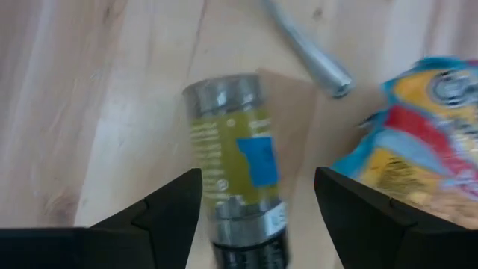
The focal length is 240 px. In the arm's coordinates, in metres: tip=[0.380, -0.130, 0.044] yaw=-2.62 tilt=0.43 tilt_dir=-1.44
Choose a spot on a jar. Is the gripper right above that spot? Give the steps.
Jar: pixel (234, 161)
Going straight down, the gripper lands at: (258, 176)
Gap right in the image ≈ -0.012 m
Gap up in the image ≈ 0.008 m
Image right, in the arm's axes = (cos(yaw), sin(yaw)) = (cos(-2.62), sin(-2.62)) = (-0.867, -0.498)
Image up, in the arm's axes = (-sin(yaw), cos(yaw)) = (0.498, -0.867)
Move = gap right * image right + gap up * image up = -0.012 * (-0.867, -0.498) + 0.008 * (0.498, -0.867) = (0.014, -0.001) m
Goal = tip + move = (0.380, -0.130) + (0.014, -0.001) = (0.394, -0.131) m
Length of the move = sqrt(0.014^2 + (-0.001)^2) = 0.014 m
Lined up (within 0.02 m)? 0.014 < 0.02, so yes
